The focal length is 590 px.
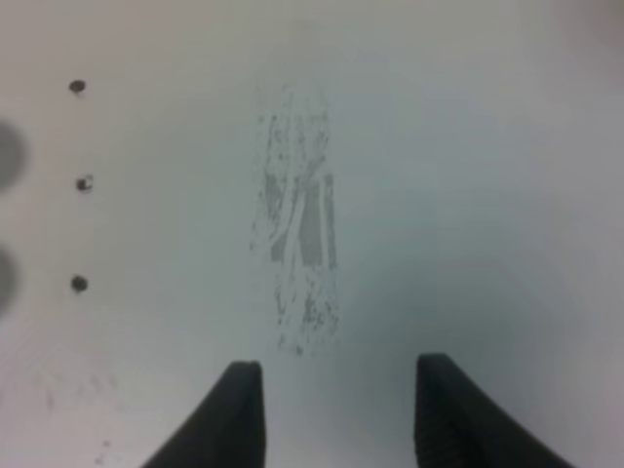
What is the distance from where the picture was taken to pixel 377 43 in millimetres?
436

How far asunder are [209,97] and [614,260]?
301mm

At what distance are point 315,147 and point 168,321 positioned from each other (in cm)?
15.3

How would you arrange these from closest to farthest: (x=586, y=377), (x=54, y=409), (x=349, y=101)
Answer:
(x=54, y=409), (x=586, y=377), (x=349, y=101)

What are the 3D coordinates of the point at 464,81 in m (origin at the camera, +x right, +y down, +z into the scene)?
(0.113, -0.115, 0.433)

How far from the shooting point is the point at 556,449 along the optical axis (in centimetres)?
36.7

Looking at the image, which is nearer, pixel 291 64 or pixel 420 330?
pixel 420 330

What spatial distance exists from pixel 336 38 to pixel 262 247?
16.8 cm

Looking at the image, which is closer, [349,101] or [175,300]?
[175,300]

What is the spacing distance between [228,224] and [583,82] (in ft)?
0.93

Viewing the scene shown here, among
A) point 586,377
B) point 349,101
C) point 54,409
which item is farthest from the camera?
point 349,101

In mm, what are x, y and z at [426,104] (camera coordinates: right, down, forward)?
(84, -96, 426)

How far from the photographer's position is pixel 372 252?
393 millimetres

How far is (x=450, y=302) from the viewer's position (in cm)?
38.8

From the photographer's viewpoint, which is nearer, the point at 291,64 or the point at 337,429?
the point at 337,429

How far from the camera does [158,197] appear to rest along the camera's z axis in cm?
39.2

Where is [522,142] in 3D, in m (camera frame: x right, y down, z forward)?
(0.152, -0.068, 0.423)

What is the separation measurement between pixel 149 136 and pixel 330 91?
131mm

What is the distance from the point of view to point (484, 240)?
0.40 metres

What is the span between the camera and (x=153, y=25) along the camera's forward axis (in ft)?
1.40

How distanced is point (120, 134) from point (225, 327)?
15.1cm

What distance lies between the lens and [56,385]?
357mm

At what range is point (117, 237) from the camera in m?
0.38
